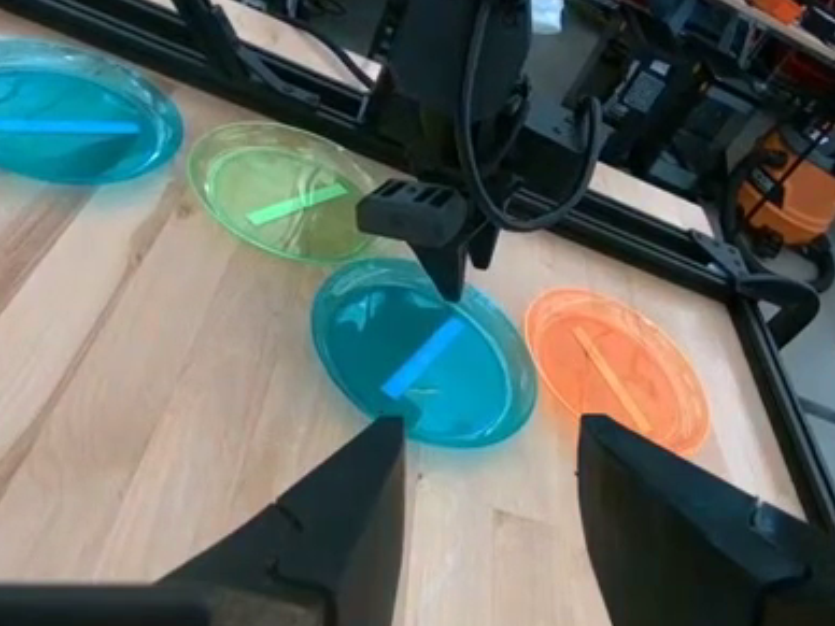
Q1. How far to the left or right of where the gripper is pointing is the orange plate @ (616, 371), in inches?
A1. right 5.4

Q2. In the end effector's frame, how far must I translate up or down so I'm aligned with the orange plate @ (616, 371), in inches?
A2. down 6.4

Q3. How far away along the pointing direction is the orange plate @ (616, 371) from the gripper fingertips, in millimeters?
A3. 386

